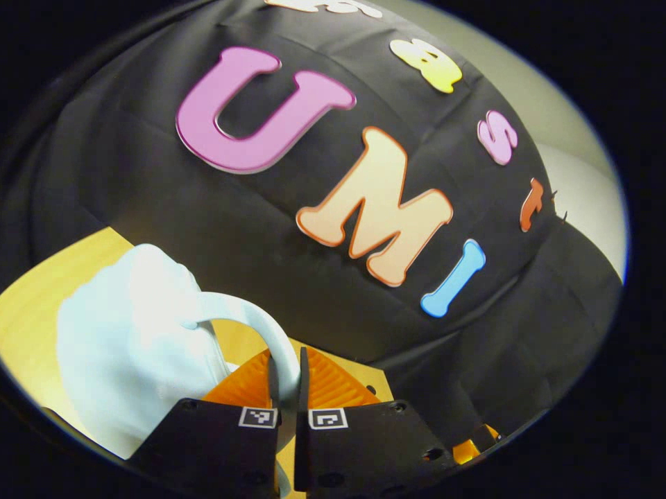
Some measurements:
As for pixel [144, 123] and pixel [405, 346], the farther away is pixel [405, 346].
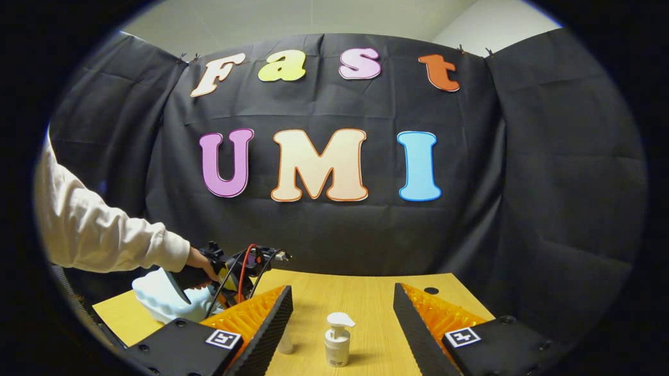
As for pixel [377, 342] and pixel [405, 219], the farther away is pixel [405, 219].
